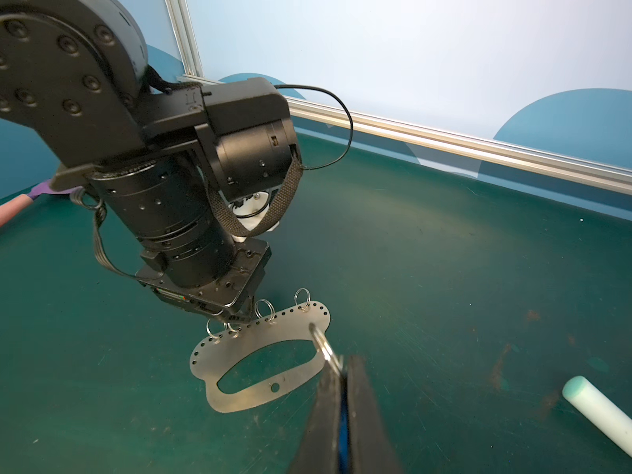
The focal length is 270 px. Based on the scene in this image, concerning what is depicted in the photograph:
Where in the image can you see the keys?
[322, 343]

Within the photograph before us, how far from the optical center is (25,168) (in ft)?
1.78

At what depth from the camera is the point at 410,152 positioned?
1.865ft

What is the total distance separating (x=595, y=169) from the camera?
37.9cm

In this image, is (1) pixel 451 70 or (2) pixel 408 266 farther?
(1) pixel 451 70

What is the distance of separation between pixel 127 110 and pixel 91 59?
0.02 meters

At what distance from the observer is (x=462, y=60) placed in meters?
0.43

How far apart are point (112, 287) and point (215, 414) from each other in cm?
21.8

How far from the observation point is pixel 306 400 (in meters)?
0.27

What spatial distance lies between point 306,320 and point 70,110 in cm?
26.2

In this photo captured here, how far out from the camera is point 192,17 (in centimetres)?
66.7

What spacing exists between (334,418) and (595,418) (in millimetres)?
311

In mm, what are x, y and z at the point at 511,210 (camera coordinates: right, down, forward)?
(354, -45, 445)

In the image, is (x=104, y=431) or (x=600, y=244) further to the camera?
(x=600, y=244)

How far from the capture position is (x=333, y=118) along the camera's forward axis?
56.9 centimetres

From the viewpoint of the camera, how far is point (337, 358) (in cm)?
28.5

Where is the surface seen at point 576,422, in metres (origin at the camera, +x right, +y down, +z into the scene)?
(0.240, 0.159, 0.235)

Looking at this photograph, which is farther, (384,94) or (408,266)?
(384,94)
